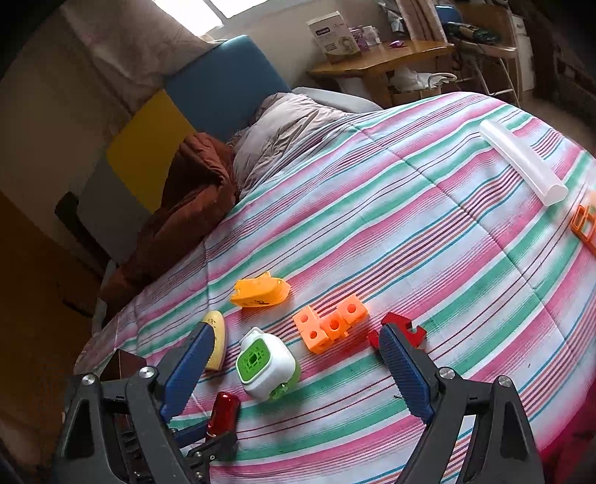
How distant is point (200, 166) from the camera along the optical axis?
0.392 m

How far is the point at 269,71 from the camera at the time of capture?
68.8 cm

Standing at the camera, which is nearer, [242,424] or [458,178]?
[242,424]

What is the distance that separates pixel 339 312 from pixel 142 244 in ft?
1.537

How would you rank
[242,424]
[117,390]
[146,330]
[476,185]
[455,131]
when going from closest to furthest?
[117,390]
[242,424]
[476,185]
[455,131]
[146,330]

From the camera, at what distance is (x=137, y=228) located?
0.850 m

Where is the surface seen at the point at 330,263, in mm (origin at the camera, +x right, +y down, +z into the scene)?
(34, 23, 243)

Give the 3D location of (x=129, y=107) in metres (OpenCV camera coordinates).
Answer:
(-0.741, -0.623, 0.687)

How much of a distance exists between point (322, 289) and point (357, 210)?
0.345ft

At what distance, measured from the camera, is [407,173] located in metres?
0.263

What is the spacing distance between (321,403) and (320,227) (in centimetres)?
19.7

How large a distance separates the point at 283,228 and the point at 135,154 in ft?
2.692

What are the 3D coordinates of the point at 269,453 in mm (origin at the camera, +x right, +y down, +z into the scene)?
(-27, 193, 143)

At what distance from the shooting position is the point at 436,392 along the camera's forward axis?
0.057m

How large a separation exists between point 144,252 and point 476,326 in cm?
53.0

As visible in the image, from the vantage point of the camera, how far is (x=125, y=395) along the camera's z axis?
0.163ft

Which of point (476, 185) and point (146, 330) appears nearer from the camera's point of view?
point (476, 185)

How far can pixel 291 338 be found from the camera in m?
0.213

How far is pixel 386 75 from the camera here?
2.099 feet

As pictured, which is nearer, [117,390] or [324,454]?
[117,390]

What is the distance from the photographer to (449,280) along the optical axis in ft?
0.557

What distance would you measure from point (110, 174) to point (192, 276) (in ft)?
2.630

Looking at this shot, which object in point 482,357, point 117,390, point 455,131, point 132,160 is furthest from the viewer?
point 132,160
